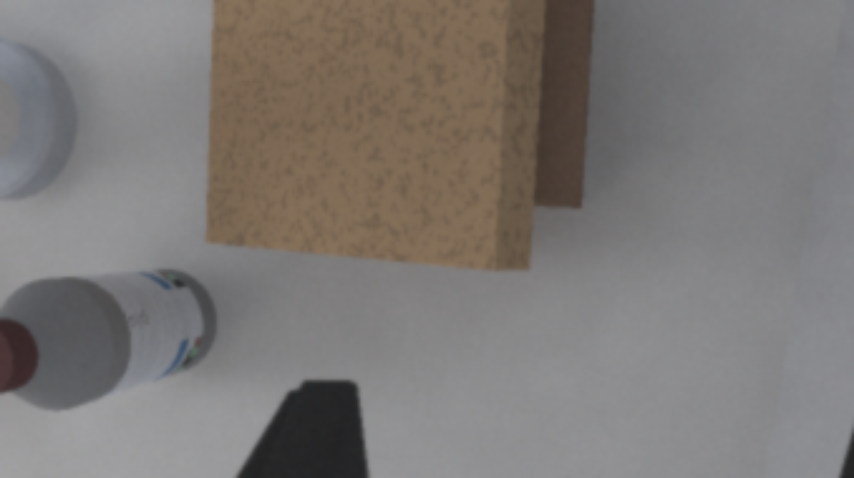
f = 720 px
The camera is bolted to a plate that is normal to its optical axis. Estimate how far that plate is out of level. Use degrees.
13

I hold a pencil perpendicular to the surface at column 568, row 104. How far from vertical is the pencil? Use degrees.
0

